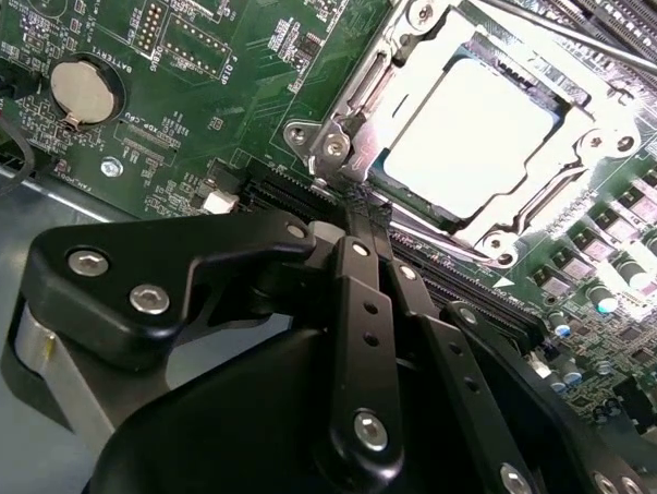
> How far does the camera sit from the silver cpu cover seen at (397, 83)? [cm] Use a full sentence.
The estimated depth of the silver cpu cover seen at (397, 83) from the camera is 13.0 cm.
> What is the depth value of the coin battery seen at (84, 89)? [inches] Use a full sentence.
The z-distance from the camera to the coin battery seen at (84, 89) is 5.3 in.
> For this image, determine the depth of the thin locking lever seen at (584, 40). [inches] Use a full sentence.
From the viewpoint of this photo, the thin locking lever seen at (584, 40) is 5.0 in away.
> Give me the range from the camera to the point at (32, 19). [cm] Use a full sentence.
In camera coordinates, the point at (32, 19) has a depth of 13.0 cm.
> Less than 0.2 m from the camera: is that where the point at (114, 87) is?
Yes
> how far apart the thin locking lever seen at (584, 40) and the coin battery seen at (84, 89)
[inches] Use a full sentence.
A string stretched from the thin locking lever seen at (584, 40) to the coin battery seen at (84, 89) would measure 6.0 in.
